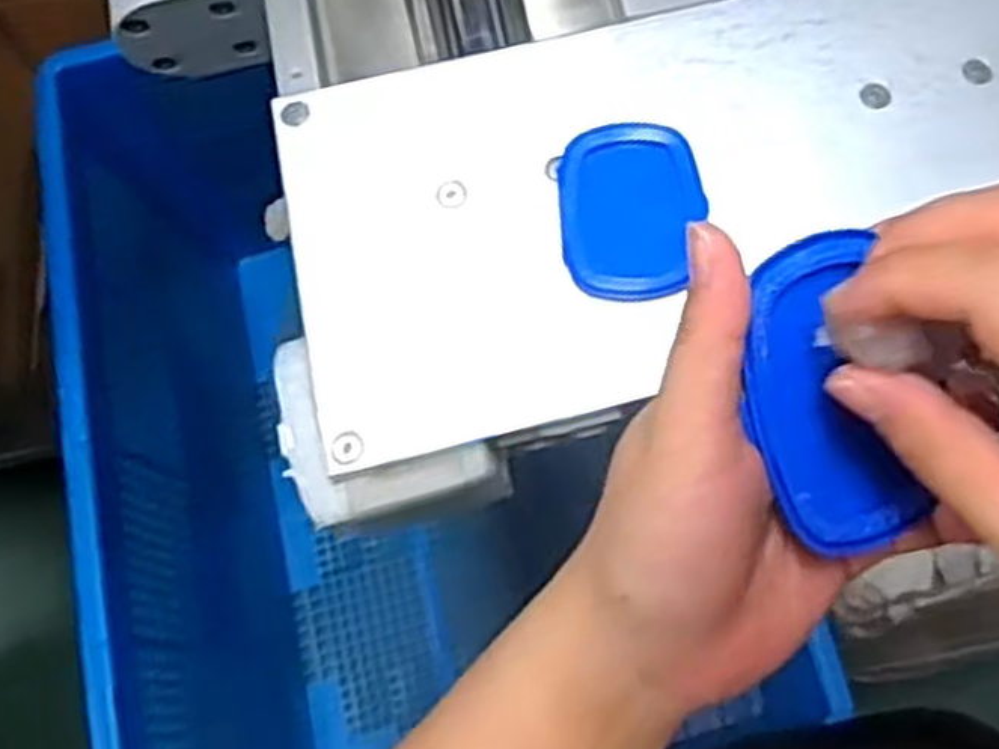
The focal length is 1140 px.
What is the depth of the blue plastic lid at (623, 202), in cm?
50.3
